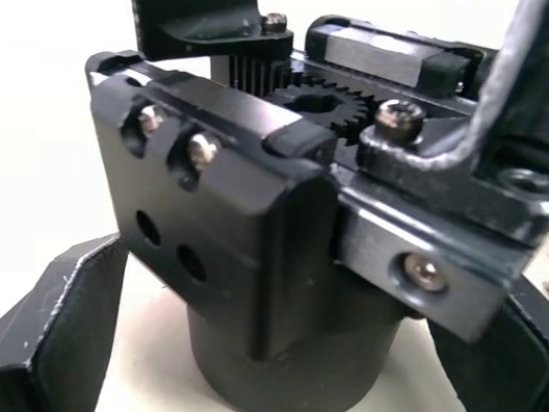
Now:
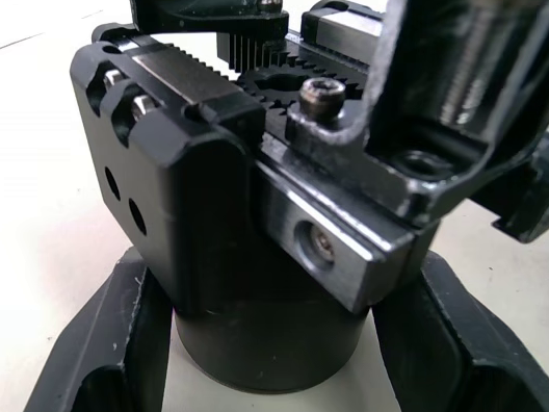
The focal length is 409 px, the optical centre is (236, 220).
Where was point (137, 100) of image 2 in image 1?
[197, 138]
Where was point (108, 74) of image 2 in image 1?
[146, 111]
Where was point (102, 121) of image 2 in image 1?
[146, 163]
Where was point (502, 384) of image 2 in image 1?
out of view
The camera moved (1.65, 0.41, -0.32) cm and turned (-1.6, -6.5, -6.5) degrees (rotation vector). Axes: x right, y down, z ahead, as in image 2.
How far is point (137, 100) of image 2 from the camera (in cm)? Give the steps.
In image 1: (197, 138)
Lens distortion: small
Corrected for the turn = (197, 138) rotated by (1.6, 6.5, 6.5) degrees = (254, 125)
Disparity in x = 254 − 137 = 117 px
Pixels from centre = 254 − 236 = 18 px
Depth = (focal length × move right − pixels from centre × move ahead) ÷ disparity = (409 × 1.65 − 18 × (-0.32)) ÷ 117 = (674.85 − (-5.76)) ÷ 117 = 680.61 ÷ 117 = 5.8 cm
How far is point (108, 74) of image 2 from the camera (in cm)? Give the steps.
In image 1: (146, 111)
Lens distortion: small
Corrected for the turn = (146, 111) rotated by (1.6, 6.5, 6.5) degrees = (206, 94)
Disparity in x = 206 − 108 = 98 px
Pixels from centre = 206 − 236 = -30 px
Depth = (focal length × move right − pixels from centre × move ahead) ÷ disparity = (409 × 1.65 − (-30) × (-0.32)) ÷ 98 = (674.85 − 9.6) ÷ 98 = 665.25 ÷ 98 = 6.8 cm
